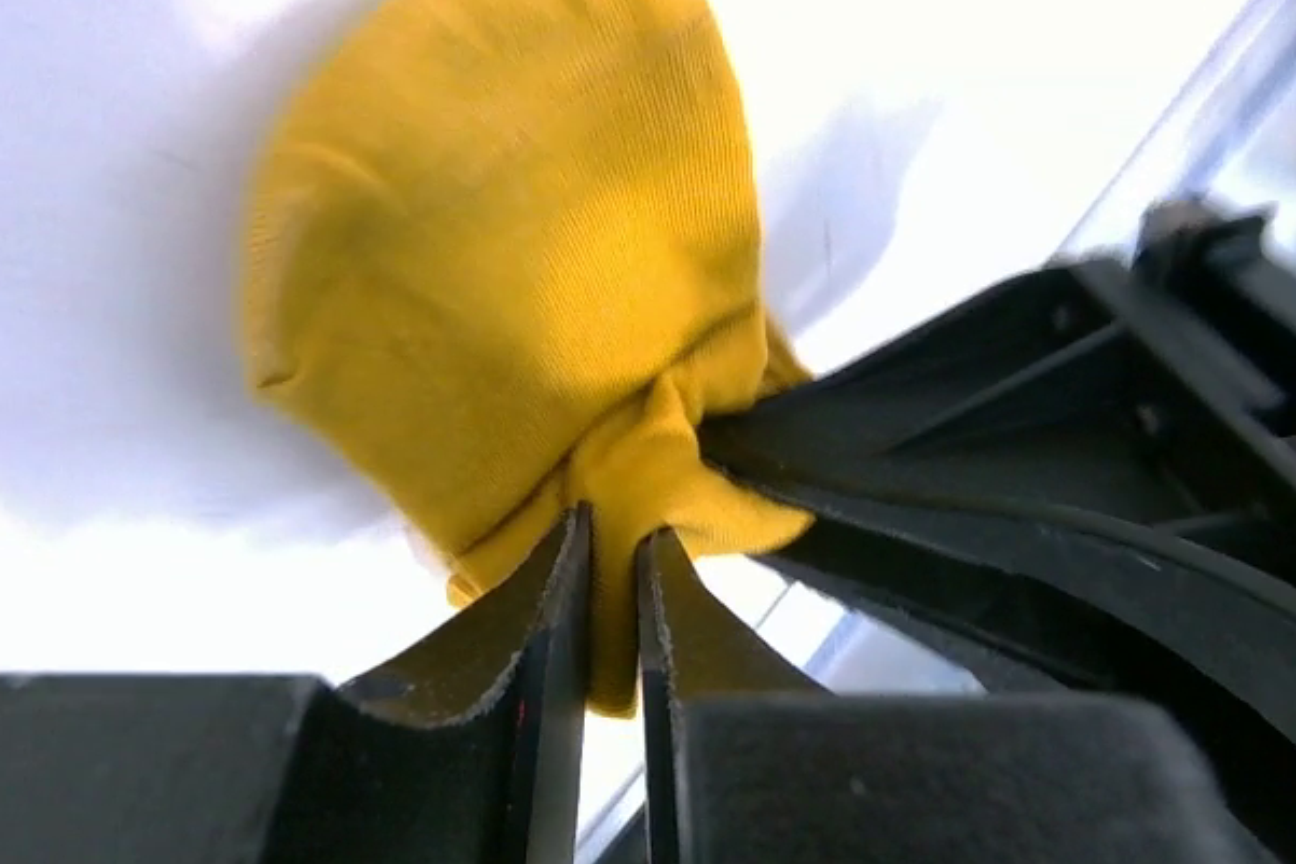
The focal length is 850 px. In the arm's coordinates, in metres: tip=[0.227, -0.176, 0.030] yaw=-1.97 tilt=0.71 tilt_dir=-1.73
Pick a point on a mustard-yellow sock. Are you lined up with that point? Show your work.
Mustard-yellow sock: pixel (503, 296)
Where the gripper would land if lowered straight down: (577, 493)
Error right in the picture ≈ -0.007 m
Error up in the picture ≈ 0.043 m
Picture right, in the arm's axes = (cos(yaw), sin(yaw)) = (cos(-1.97), sin(-1.97)) = (-0.389, -0.921)
Picture up, in the arm's axes = (-sin(yaw), cos(yaw)) = (0.921, -0.389)
Move = error right × picture right + error up × picture up = -0.007 × (-0.389, -0.921) + 0.043 × (0.921, -0.389) = (0.042, -0.010) m
New position = tip + move = (0.227, -0.176) + (0.042, -0.010) = (0.269, -0.186) m
Distance to move = √(0.042² + (-0.010)²) = 0.043 m
Lined up (within 0.02 m)? 0.043 ≥ 0.02, so no
